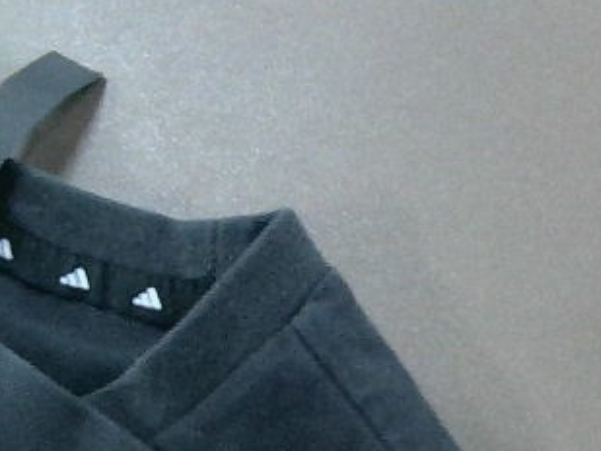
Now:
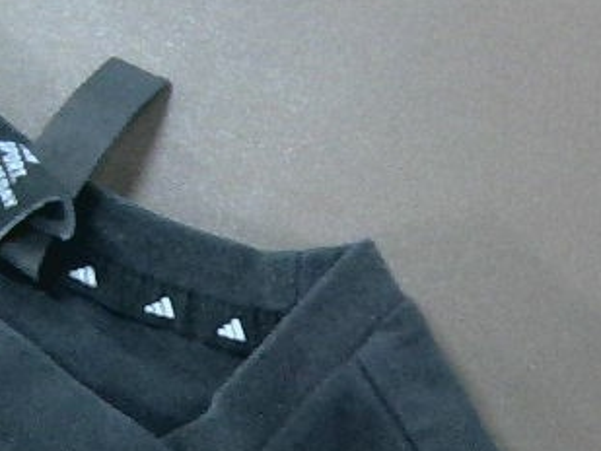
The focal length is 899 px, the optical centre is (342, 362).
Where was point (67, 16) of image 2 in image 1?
[47, 25]
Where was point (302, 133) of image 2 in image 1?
[268, 142]
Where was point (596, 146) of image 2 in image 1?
[561, 165]
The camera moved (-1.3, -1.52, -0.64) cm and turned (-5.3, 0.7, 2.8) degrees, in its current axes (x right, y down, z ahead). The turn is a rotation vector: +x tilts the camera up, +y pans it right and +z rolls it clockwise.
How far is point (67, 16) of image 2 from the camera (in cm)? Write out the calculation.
Same point in image 1: (47, 25)
Lens distortion: small
Without the rotation = (47, 25) rotated by (5.3, -0.7, -2.8) degrees = (4, -59)
Disparity in y = -59 - 16 = -75 px
Pixels from centre = -59 - 362 = -421 px
Depth = (focal length * move down - pixels from centre * move ahead) / disparity = (899 * (-1.52) - (-421) * (-0.64)) / (-75) = (-1366.48 - 269.44) / (-75) = -1635.92 / (-75) = 21.8 cm
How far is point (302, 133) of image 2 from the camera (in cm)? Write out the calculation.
Same point in image 1: (268, 142)
Lens distortion: small
Without the rotation = (268, 142) rotated by (5.3, -0.7, -2.8) degrees = (242, 56)
Disparity in y = 56 - 133 = -77 px
Pixels from centre = 56 - 362 = -306 px
Depth = (focal length * move down - pixels from centre * move ahead) / disparity = (899 * (-1.52) - (-306) * (-0.64)) / (-77) = (-1366.48 - 195.84) / (-77) = -1562.32 / (-77) = 20.3 cm
